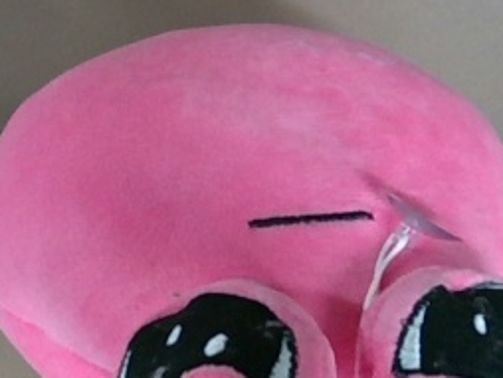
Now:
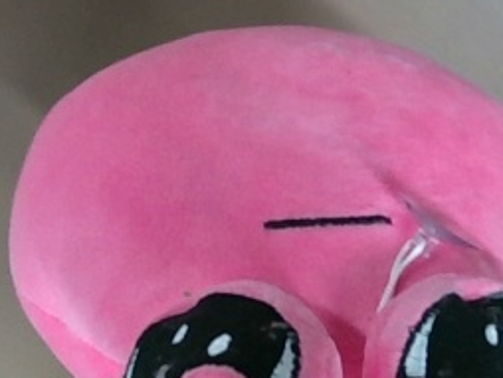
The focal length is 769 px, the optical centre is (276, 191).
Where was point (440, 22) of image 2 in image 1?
out of view
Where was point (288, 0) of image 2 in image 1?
out of view
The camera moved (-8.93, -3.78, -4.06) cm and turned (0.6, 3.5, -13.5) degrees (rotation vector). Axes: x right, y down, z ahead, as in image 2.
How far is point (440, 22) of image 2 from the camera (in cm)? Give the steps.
In image 1: out of view, so can't triangulate
Depth ≈ 49.3 cm
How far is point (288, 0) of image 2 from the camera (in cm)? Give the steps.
In image 1: out of view, so can't triangulate
Depth ≈ 49.9 cm
